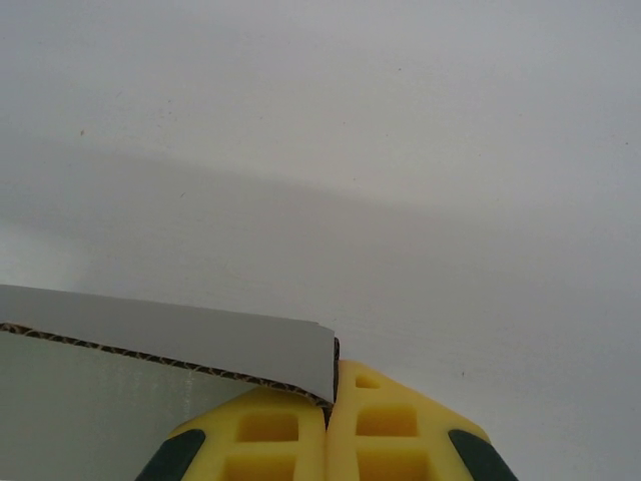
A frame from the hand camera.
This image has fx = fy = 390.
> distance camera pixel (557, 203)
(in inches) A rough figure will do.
9
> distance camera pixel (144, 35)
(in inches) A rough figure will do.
11
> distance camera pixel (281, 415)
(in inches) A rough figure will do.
3
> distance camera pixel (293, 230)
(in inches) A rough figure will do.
9
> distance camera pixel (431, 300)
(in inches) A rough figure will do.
8
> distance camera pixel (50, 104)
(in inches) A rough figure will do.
10
